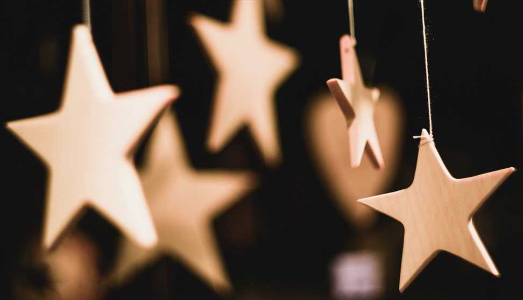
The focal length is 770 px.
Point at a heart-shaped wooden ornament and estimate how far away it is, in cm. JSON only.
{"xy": [338, 157], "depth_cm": 52.4}
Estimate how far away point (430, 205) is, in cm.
31.7
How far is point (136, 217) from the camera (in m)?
0.35
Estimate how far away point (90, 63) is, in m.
0.37
